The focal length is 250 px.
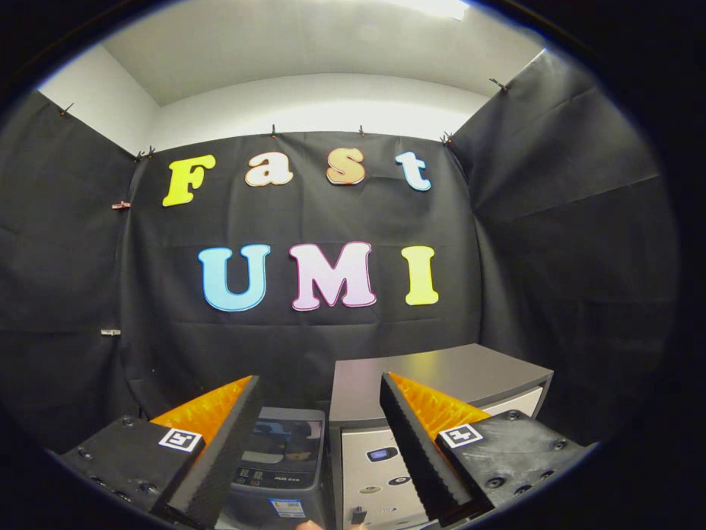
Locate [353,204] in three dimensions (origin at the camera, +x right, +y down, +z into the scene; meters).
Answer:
(0.007, -0.326, 1.141)

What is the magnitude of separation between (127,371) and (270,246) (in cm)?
106.5

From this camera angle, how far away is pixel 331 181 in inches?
45.47

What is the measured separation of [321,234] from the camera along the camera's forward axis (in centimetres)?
108.0

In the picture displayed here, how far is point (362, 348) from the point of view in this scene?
3.242ft

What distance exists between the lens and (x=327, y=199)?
1.126 metres

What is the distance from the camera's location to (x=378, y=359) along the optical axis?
0.587m

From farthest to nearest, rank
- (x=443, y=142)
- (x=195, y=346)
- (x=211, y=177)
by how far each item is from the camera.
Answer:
(x=443, y=142) → (x=211, y=177) → (x=195, y=346)

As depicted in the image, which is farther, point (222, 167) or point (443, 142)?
point (443, 142)

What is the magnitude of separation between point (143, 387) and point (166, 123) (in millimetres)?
2033

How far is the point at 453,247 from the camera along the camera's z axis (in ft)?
3.720

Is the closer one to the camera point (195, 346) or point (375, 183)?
point (195, 346)

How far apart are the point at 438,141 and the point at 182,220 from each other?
61.50 inches

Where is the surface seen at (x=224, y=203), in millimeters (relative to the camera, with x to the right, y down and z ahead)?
(-602, -345, 1041)

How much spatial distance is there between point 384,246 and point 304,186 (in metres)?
0.499

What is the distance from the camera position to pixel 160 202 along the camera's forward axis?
984 mm

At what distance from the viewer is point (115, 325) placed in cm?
75.8
